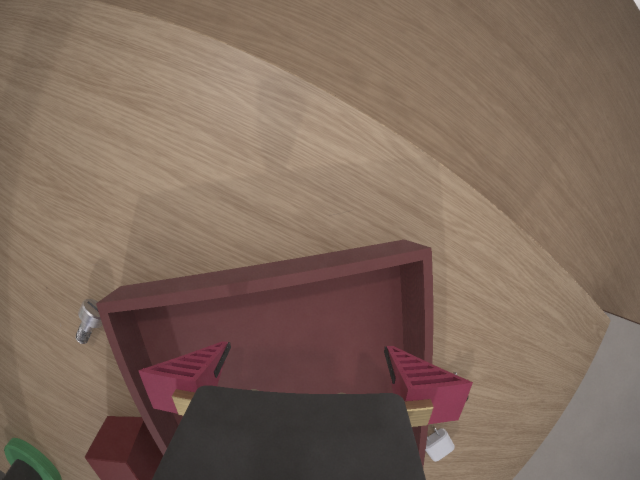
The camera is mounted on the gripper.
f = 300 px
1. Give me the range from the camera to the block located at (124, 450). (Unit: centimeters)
16.3 centimeters.
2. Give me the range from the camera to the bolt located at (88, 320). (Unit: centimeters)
17.1 centimeters.
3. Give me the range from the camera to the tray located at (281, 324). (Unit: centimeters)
22.1 centimeters.
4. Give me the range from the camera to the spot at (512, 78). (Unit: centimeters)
98.6 centimeters.
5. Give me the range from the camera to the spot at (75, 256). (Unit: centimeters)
18.3 centimeters.
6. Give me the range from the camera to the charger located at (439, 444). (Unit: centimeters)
26.4 centimeters.
